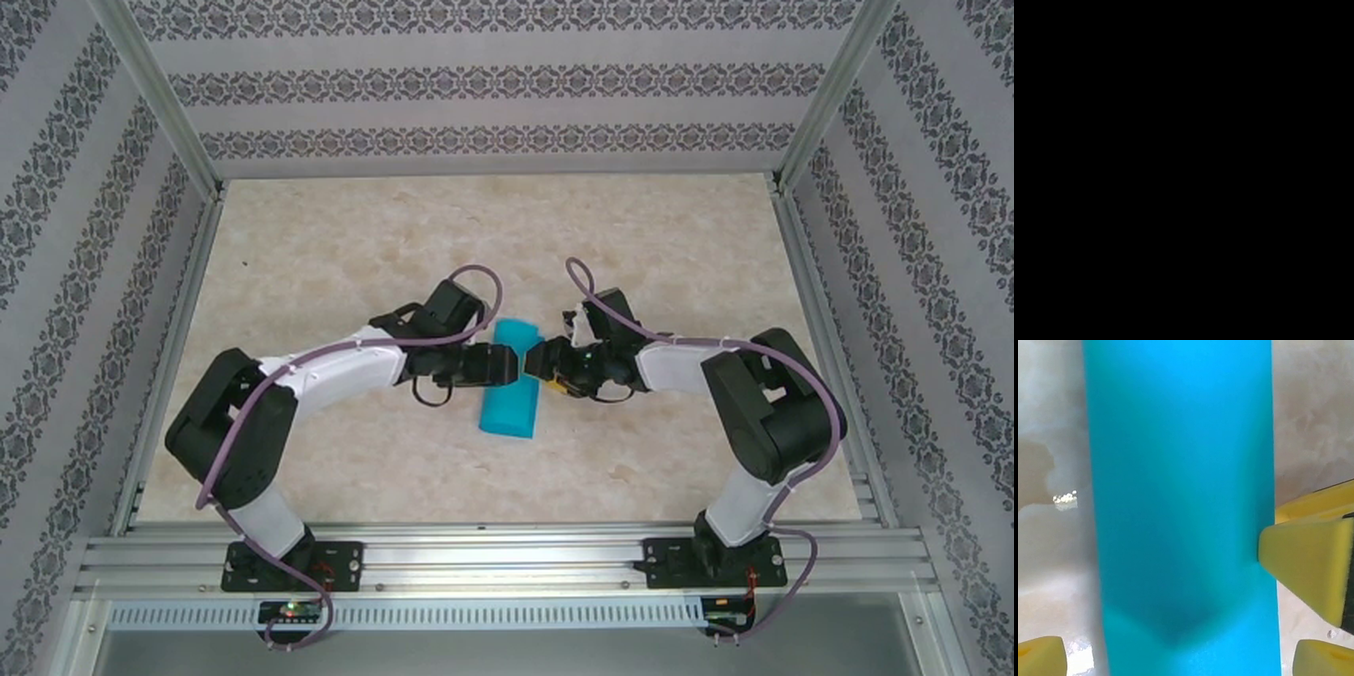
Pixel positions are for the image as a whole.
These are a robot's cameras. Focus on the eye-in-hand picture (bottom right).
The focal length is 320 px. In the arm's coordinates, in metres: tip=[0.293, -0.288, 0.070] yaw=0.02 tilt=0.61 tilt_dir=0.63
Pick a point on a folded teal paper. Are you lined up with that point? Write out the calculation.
Folded teal paper: at (1183, 502)
Where the gripper would land if lowered vertically: (1138, 617)
Error right in the image ≈ 0.014 m
Error up in the image ≈ 0.044 m
Image right, in the arm's axes = (cos(yaw), sin(yaw)) = (cos(0.02), sin(0.02)) = (1.000, 0.020)
Image up, in the arm's axes = (-sin(yaw), cos(yaw)) = (-0.020, 1.000)
Move = error right × image right + error up × image up = 0.014 × (1.000, 0.020) + 0.044 × (-0.020, 1.000) = (0.013, 0.044) m
New position = tip + move = (0.293, -0.288) + (0.013, 0.044) = (0.306, -0.244) m
Length of the move = √(0.013² + 0.044²) = 0.046 m
Lined up (within 0.02 m)? 0.046 ≥ 0.02, so no
